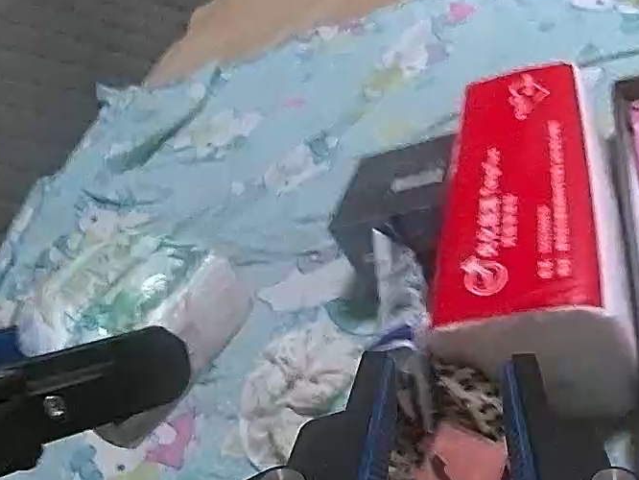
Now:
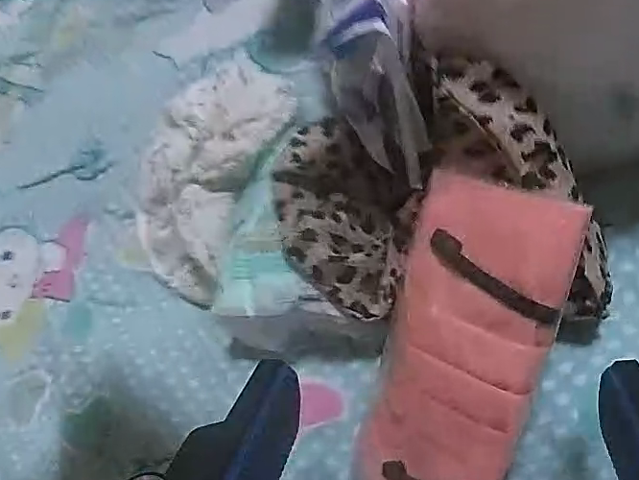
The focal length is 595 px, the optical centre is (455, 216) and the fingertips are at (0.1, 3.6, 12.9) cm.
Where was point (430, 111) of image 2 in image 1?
[435, 392]
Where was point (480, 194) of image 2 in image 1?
[458, 440]
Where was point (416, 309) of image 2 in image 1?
out of view
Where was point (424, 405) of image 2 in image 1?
out of view
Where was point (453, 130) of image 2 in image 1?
[447, 403]
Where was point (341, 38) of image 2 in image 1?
[385, 347]
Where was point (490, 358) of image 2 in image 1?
out of view
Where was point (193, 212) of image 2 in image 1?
[286, 427]
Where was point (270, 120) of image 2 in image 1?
[343, 374]
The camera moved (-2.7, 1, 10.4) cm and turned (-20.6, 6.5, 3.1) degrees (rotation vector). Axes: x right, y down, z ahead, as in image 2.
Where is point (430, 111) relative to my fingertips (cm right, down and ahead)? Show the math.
Same point in image 1: (435, 392)
Lens distortion: too large to triangulate
Depth ≈ 13.8 cm
Right of the camera = (x − centre x) × depth ÷ focal length = (430 − 455) × 13.8 ÷ 595 = -0.6 cm
Down from the camera = (y − centre y) × depth ÷ focal length = (111 − 216) × 13.8 ÷ 595 = -2.4 cm
From the fingertips = (right, down, depth) − fingertips = (-0.6, -2.4, 13.8) − (0.1, 3.6, 12.9) = (-0.7, -6.0, 0.9) cm
Between the fingers? no
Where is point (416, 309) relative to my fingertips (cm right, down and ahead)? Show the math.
Same point in image 1: out of view, so can't triangulate
Depth ≈ 13.9 cm
Right of the camera = (x − centre x) × depth ÷ focal length = (416 − 455) × 13.9 ÷ 595 = -0.9 cm
Down from the camera = (y − centre y) × depth ÷ focal length = (309 − 216) × 13.9 ÷ 595 = 2.2 cm
From the fingertips = (right, down, depth) − fingertips = (-0.9, 2.2, 13.9) − (0.1, 3.6, 12.9) = (-1.0, -1.4, 1.0) cm
Between the fingers? maybe
